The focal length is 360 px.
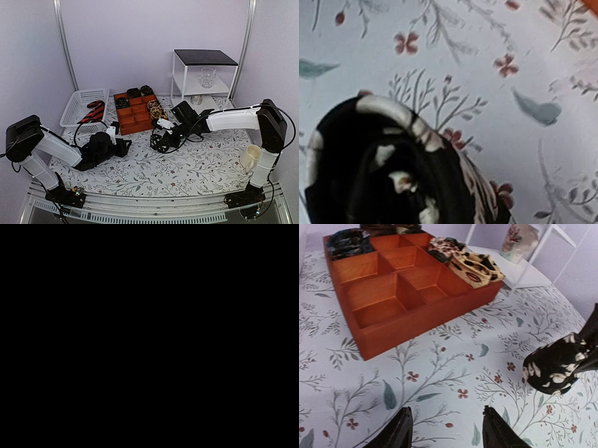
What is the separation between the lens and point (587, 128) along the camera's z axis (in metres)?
0.183

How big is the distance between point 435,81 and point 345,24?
6.1cm

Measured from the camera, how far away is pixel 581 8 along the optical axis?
0.661 feet

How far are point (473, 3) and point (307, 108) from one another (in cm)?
10.9

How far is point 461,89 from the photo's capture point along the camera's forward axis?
18.6cm

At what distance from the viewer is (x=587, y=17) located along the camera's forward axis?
0.657 feet

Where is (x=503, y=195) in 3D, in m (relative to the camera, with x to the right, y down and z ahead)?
(0.027, 0.041, 0.173)

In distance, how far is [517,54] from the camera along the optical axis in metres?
0.192

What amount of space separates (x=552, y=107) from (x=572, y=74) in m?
0.023

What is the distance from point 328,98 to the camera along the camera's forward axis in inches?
7.20

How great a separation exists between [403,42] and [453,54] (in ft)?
0.091

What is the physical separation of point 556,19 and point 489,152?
0.285 feet

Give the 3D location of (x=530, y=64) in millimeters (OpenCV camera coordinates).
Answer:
(44, -25, 191)

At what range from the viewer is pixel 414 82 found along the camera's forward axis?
186 mm

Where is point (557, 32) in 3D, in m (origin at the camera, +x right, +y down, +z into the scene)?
(0.063, -0.045, 0.197)

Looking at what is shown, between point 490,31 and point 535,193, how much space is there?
89 millimetres

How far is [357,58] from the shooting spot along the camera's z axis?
0.619 feet

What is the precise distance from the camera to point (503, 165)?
0.579 ft
